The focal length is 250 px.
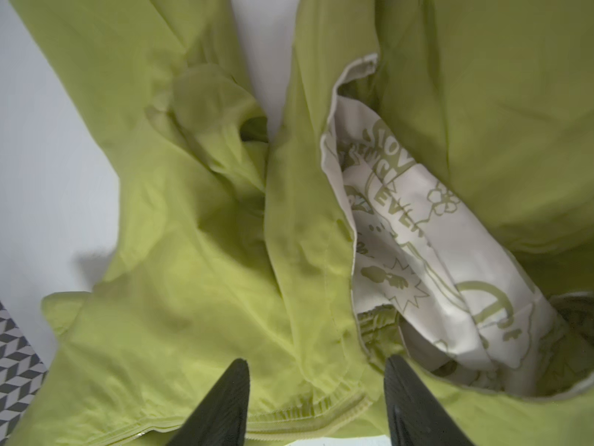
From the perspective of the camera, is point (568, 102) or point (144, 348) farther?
point (144, 348)

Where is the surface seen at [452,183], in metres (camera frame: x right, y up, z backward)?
(0.083, 0.020, -0.133)

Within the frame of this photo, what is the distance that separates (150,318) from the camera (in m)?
0.21

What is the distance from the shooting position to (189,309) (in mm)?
197

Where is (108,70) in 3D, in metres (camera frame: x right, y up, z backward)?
(-0.158, 0.120, -0.214)

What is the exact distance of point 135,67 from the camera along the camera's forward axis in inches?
8.39

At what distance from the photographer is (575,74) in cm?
10.7

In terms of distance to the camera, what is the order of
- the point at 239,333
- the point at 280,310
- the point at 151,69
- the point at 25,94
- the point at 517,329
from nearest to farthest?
the point at 517,329
the point at 280,310
the point at 239,333
the point at 151,69
the point at 25,94

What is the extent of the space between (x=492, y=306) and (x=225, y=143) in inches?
5.85

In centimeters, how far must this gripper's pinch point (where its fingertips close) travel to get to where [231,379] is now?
2.5

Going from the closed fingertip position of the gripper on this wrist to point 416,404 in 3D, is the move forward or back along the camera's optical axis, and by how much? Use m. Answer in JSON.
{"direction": "back", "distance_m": 0.033}

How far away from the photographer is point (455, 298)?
116 millimetres

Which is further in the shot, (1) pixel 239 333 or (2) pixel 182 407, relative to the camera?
(2) pixel 182 407

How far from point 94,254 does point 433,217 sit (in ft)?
1.37

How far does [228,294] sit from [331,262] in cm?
9.1

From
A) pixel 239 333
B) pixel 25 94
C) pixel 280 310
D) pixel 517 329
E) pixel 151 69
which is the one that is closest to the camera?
pixel 517 329

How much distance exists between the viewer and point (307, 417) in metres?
0.16

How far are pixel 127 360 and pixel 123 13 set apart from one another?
28.1 centimetres

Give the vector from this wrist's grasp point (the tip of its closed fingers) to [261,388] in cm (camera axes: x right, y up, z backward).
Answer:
(-2.5, -5.6, -7.9)

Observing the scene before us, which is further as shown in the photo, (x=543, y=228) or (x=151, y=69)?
(x=151, y=69)

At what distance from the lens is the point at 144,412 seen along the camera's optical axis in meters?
0.25

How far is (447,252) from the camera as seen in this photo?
0.12 m

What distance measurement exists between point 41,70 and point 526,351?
50.9 cm

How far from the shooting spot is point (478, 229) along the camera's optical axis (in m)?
0.11

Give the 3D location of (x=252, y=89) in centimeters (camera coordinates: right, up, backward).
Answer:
(-3.2, 9.1, -18.4)

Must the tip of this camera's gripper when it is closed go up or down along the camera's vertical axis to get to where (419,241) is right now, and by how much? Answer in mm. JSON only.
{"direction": "up", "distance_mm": 44}

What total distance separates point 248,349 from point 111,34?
250mm
